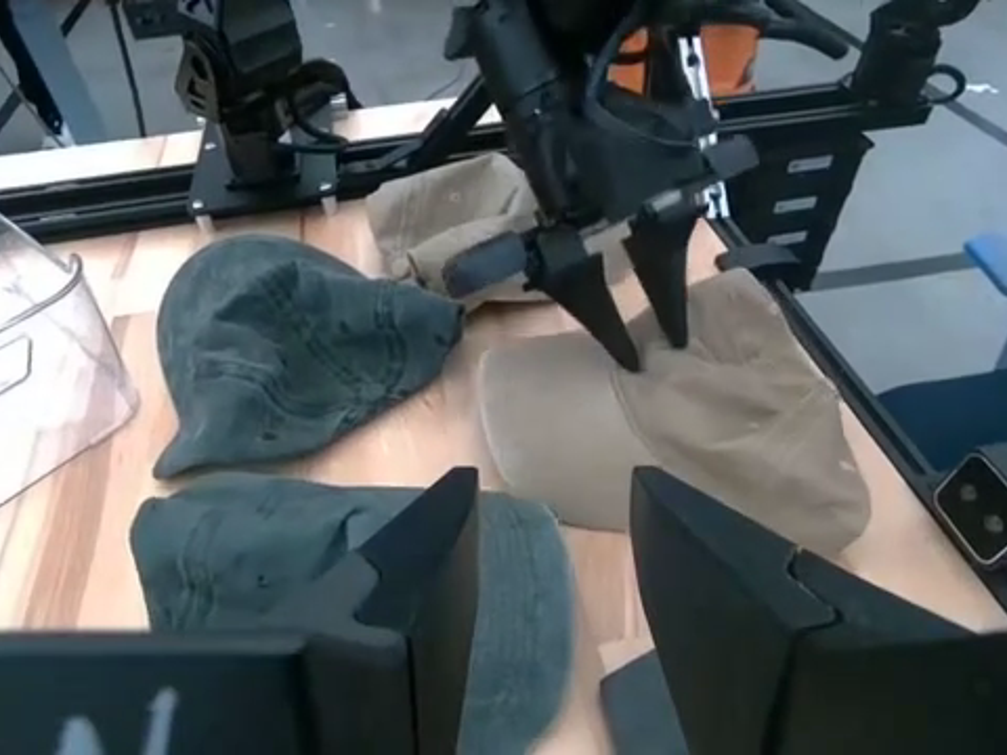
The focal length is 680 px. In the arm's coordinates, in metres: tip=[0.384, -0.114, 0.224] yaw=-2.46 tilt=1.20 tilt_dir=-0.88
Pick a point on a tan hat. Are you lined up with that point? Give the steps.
Tan hat: pixel (680, 428)
Going straight down, the gripper lands: below the picture
Error right in the picture: about 0.080 m
Error up in the picture: about 0.184 m
Picture right, in the arm's axes = (cos(yaw), sin(yaw)) = (cos(-2.46), sin(-2.46)) = (-0.777, -0.630)
Picture up, in the arm's axes = (-sin(yaw), cos(yaw)) = (0.630, -0.777)
Move = error right * picture right + error up * picture up = 0.080 * (-0.777, -0.630) + 0.184 * (0.630, -0.777) = (0.054, -0.193) m
New position = tip + move = (0.384, -0.114) + (0.054, -0.193) = (0.438, -0.307) m
Length of the move = sqrt(0.054^2 + (-0.193)^2) = 0.200 m
Lined up (within 0.02 m)? 0.200 >= 0.02, so no
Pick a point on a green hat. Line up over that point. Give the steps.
Green hat: pixel (240, 550)
Going straight down, the gripper lands: below the picture
Error right in the picture: about -0.131 m
Error up in the picture: about 0.109 m
Picture right, in the arm's axes = (cos(yaw), sin(yaw)) = (cos(-2.46), sin(-2.46)) = (-0.777, -0.630)
Picture up, in the arm's axes = (-sin(yaw), cos(yaw)) = (0.630, -0.777)
Move = error right * picture right + error up * picture up = -0.131 * (-0.777, -0.630) + 0.109 * (0.630, -0.777) = (0.170, -0.002) m
New position = tip + move = (0.384, -0.114) + (0.170, -0.002) = (0.554, -0.116) m
Length of the move = sqrt(0.170^2 + (-0.002)^2) = 0.170 m
Lined up before the move (within 0.02 m)? 0.170 >= 0.02, so no
